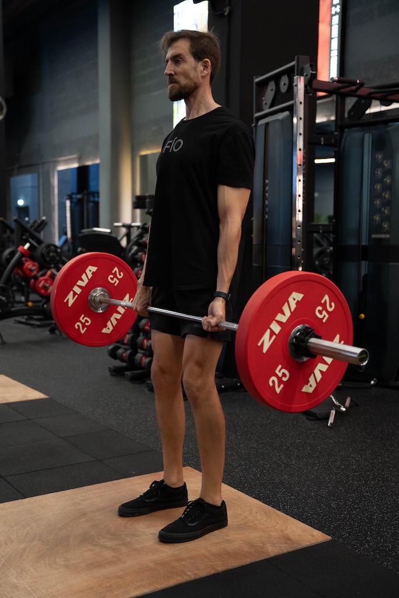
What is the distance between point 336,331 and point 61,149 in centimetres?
1063

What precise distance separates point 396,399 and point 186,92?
2489mm

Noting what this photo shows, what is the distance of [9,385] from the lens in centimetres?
376

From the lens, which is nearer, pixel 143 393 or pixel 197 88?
pixel 197 88

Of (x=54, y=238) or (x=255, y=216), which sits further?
(x=54, y=238)

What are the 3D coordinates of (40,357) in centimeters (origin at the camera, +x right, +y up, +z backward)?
(-127, -47, -482)

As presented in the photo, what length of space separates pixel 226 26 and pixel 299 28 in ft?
1.56

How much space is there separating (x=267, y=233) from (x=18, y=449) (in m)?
1.74

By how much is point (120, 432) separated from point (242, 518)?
1145 millimetres

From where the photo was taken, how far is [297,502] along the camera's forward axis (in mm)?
2072

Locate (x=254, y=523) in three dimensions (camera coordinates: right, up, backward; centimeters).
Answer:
(17, -68, -182)

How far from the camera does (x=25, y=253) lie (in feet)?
20.0

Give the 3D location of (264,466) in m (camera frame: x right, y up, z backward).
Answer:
(0.26, -0.67, -2.42)

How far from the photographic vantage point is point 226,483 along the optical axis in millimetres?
2232

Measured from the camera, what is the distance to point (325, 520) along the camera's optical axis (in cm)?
194

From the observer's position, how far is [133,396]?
140 inches

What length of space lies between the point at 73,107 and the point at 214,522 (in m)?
10.2

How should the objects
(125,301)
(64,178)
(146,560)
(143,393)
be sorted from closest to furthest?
(146,560)
(125,301)
(143,393)
(64,178)

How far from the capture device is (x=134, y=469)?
2.36 metres

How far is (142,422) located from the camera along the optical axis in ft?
9.99

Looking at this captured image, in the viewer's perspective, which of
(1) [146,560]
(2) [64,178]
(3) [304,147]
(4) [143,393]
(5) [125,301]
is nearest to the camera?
(1) [146,560]

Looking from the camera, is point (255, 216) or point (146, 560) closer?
point (146, 560)

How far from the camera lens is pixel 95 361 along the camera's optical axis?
15.4ft
